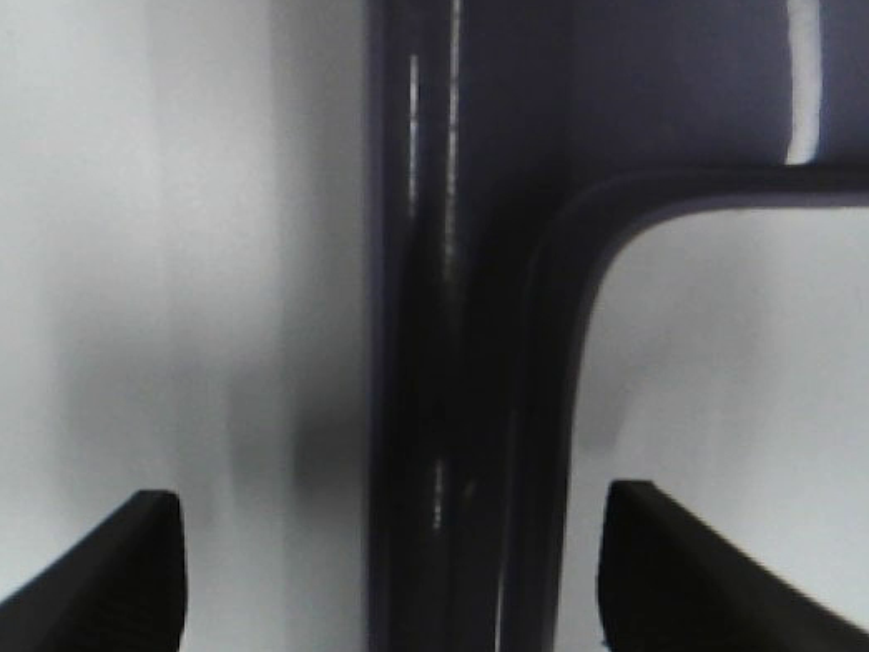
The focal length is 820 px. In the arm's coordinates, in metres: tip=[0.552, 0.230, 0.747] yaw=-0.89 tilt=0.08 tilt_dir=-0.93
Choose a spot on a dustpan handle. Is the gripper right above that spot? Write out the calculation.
Dustpan handle: pixel (442, 385)
Where the gripper would land: (379, 483)
Offset right in the picture ≈ 0.011 m
Offset up in the picture ≈ 0.017 m
Picture right, in the arm's axes = (cos(yaw), sin(yaw)) = (cos(-0.89), sin(-0.89)) = (0.629, -0.777)
Picture up, in the arm's axes = (-sin(yaw), cos(yaw)) = (0.777, 0.629)
Move = offset right * picture right + offset up * picture up = 0.011 * (0.629, -0.777) + 0.017 * (0.777, 0.629) = (0.020, 0.002) m
Target = tip + move = (0.552, 0.230) + (0.020, 0.002) = (0.572, 0.232) m
Distance to move = sqrt(0.020^2 + 0.002^2) = 0.02010 m
Lined up (within 0.02 m)? 0.02010 >= 0.02, so no
